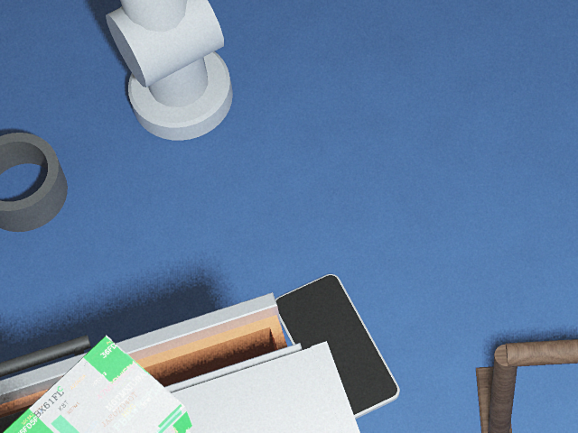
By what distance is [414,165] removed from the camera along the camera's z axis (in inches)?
67.16

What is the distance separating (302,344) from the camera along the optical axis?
160.5 centimetres

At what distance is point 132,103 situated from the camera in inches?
68.41

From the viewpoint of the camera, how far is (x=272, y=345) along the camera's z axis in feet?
4.015

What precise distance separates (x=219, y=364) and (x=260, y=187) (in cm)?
50.8

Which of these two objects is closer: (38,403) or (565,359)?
(38,403)

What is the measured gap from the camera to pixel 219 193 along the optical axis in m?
1.709

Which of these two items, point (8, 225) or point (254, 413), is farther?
point (8, 225)

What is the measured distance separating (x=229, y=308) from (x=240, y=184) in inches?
21.15

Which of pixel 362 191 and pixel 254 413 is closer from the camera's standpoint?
pixel 254 413

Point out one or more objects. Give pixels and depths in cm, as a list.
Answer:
- phone (345, 337): 160.4 cm

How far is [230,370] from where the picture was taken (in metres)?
1.049

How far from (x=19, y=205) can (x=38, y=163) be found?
9.0 centimetres

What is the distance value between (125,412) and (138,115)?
3.171 feet

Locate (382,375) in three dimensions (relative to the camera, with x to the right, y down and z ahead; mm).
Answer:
(95, 162, 1581)

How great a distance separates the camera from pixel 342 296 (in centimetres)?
162.8

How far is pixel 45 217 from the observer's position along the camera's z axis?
169.9 centimetres

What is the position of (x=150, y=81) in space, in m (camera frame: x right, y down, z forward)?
(-0.146, -0.143, 1.638)
